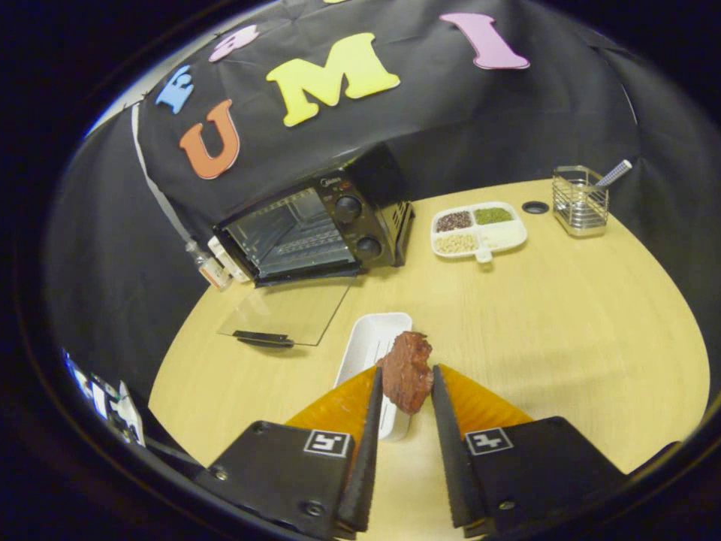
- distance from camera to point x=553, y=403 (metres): 0.12
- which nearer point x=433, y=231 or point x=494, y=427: point x=494, y=427
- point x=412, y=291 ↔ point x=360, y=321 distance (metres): 0.11
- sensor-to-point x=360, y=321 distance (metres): 0.27
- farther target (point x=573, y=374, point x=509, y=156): point x=509, y=156
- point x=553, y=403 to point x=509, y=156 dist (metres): 0.66
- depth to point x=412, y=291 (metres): 0.34
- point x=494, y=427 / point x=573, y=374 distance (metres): 0.16
